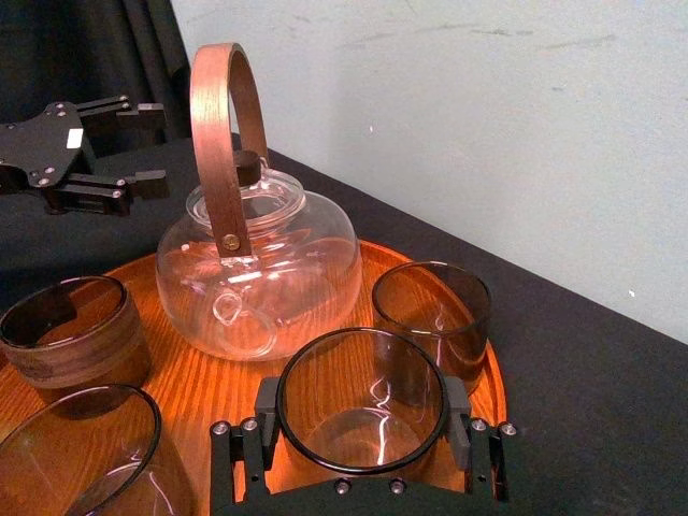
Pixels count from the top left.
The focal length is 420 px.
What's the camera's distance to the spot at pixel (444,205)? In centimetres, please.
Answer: 42.1 cm
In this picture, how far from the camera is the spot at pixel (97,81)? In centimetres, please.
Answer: 84.4 cm
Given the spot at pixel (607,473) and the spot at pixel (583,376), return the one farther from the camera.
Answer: The spot at pixel (583,376)
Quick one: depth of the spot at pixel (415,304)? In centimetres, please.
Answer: 27.1 cm
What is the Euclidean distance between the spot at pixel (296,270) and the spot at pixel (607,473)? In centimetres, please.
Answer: 19.4 cm
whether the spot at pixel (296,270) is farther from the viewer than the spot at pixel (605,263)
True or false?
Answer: False
